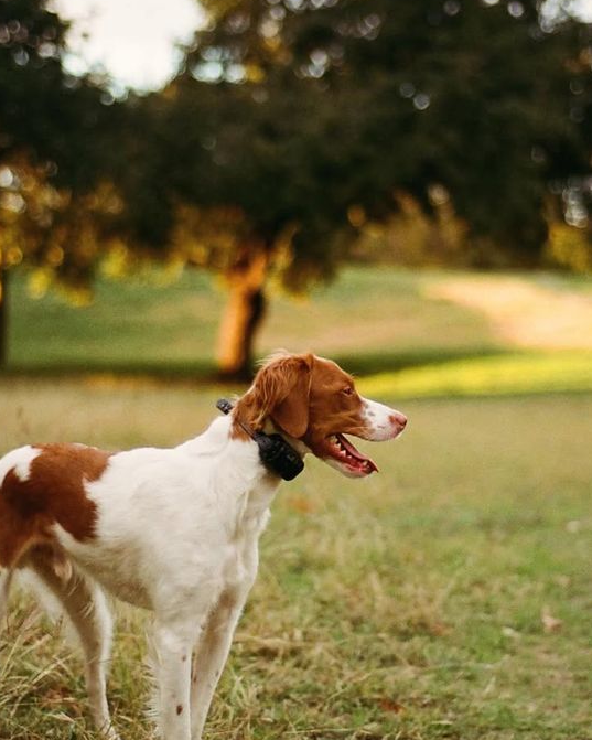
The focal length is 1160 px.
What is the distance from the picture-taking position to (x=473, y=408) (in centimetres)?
1962

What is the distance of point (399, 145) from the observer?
72.1 feet

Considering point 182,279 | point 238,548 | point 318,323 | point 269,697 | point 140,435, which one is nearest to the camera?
point 238,548

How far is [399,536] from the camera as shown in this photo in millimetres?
8585

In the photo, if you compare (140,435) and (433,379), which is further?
(433,379)

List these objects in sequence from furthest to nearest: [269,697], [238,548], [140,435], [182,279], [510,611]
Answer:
[182,279] > [140,435] > [510,611] > [269,697] > [238,548]

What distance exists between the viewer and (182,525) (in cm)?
403

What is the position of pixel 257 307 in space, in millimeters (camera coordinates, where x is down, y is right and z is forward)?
(-1440, -885, 26723)

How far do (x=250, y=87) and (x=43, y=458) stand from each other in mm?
20263

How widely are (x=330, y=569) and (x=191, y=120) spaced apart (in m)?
16.5

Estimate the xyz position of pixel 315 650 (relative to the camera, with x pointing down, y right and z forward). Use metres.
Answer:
(1.39, 0.10, 5.71)

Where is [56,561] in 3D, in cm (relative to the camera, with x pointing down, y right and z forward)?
(75, -93, 452)

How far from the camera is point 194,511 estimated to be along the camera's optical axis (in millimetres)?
4038

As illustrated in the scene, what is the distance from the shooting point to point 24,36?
1869cm

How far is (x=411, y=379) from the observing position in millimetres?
25782

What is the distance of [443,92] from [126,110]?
5.91 meters

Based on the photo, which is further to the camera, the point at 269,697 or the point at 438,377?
the point at 438,377

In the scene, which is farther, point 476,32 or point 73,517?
point 476,32

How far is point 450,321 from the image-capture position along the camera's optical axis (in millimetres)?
39562

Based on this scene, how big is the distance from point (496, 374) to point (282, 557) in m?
19.3

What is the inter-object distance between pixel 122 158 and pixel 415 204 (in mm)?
7468

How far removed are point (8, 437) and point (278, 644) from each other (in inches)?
226

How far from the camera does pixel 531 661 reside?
236 inches
